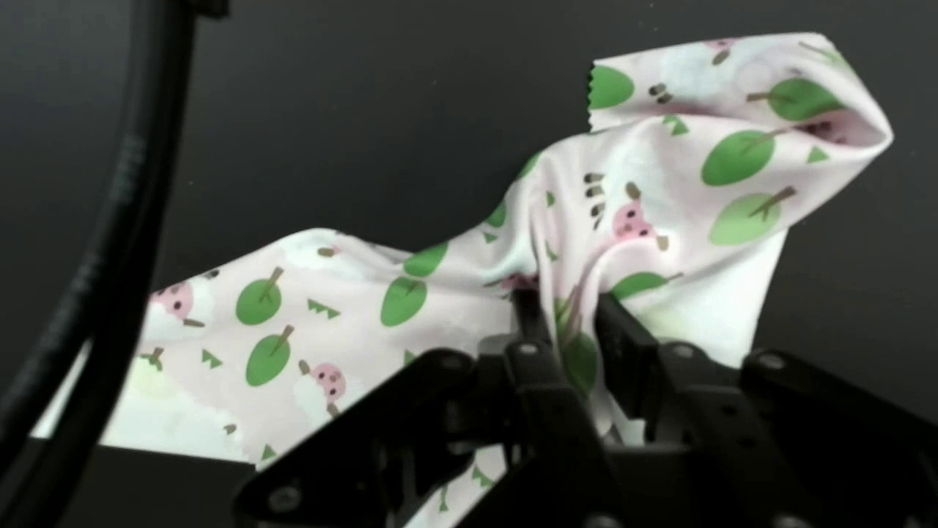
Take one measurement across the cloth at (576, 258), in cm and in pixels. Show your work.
Real span ≈ 22.4 cm
Edge pixels: (228, 442), (874, 102)
Apparent span = √((874 - 228)² + (442 - 102)²) = 730 px
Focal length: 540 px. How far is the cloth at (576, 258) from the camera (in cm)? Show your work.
Depth = focal length · real span / apparent span = 540 · 22.4 / 730 = 16.6 cm
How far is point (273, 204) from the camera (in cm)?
17.8
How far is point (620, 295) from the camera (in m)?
0.163
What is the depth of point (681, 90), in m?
0.158
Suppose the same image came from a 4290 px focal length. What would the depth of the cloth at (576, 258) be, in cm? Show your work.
Depth = focal length · real span / apparent span = 4290 · 22.4 / 730 = 131.6 cm
